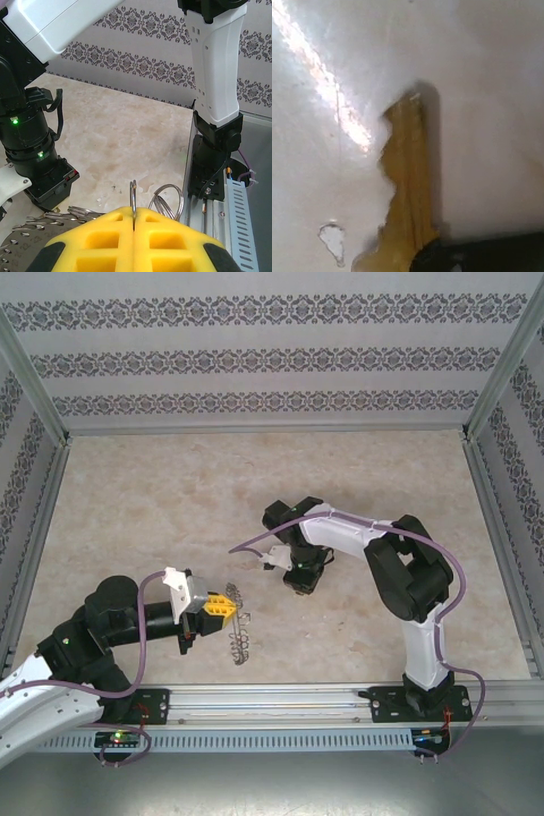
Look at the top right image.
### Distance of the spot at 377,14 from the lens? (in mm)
64

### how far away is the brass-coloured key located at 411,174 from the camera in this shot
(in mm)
77

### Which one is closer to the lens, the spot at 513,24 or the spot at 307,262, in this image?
spot at 513,24

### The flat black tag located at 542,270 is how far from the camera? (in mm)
80

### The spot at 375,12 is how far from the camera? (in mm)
64

